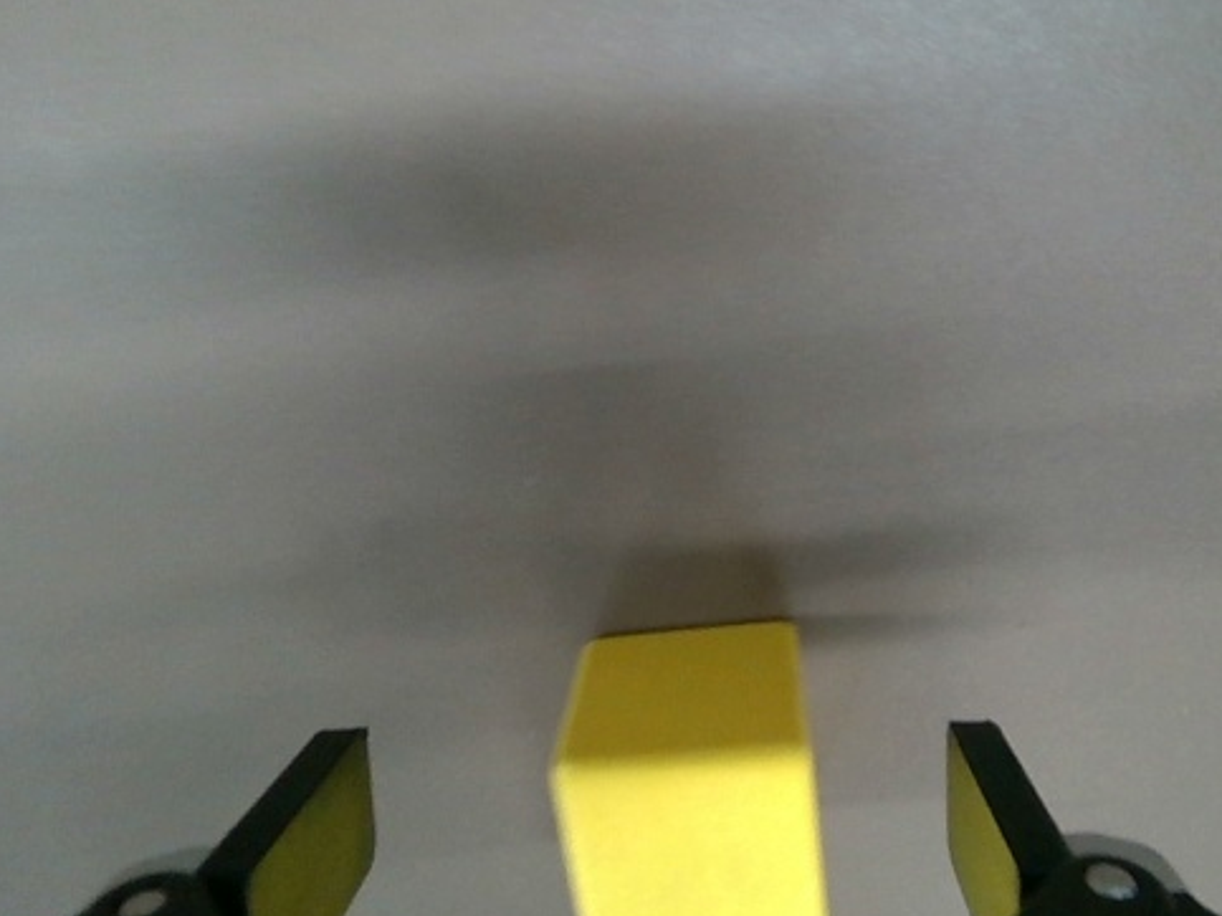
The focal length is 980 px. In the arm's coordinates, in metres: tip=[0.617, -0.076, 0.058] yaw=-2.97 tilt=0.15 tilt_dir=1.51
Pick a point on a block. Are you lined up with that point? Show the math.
Block: pixel (689, 823)
Where the gripper would land: (683, 580)
Error right in the image ≈ 0.003 m
Error up in the image ≈ -0.027 m
Image right, in the arm's axes = (cos(yaw), sin(yaw)) = (cos(-2.97), sin(-2.97)) = (-0.985, -0.171)
Image up, in the arm's axes = (-sin(yaw), cos(yaw)) = (0.171, -0.985)
Move = error right × image right + error up × image up = 0.003 × (-0.985, -0.171) + (-0.027) × (0.171, -0.985) = (-0.008, 0.026) m
Goal = tip + move = (0.617, -0.076) + (-0.008, 0.026) = (0.609, -0.050) m
Distance to move = √((-0.008)² + 0.026²) = 0.027 m
Lined up (within 0.02 m)? 0.027 ≥ 0.02, so no
